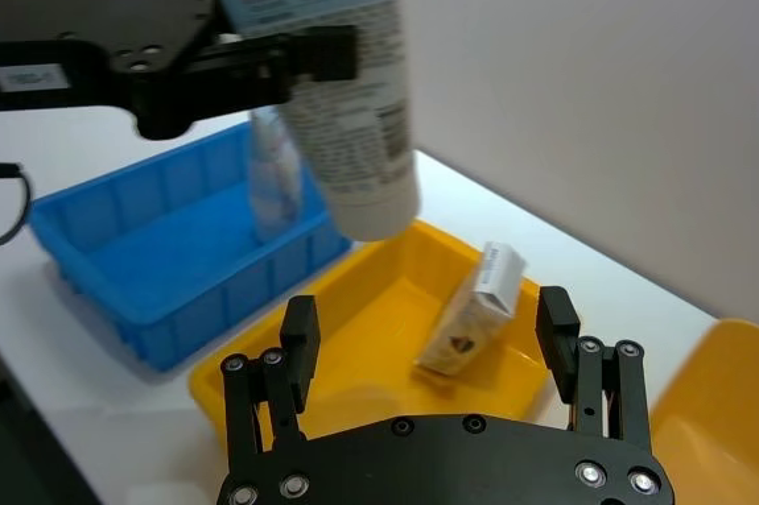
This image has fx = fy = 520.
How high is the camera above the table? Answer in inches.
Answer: It's 15 inches up.
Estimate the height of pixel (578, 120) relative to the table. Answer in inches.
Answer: It's 5 inches up.
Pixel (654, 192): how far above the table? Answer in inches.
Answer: It's 4 inches up.
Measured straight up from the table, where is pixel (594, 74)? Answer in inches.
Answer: Its height is 7 inches.
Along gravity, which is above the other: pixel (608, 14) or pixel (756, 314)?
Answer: Pixel (608, 14) is higher.
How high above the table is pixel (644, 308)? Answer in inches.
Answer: Its height is 0 inches.
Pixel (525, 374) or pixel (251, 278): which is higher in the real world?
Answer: It's pixel (251, 278).
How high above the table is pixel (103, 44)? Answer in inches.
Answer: It's 12 inches up.
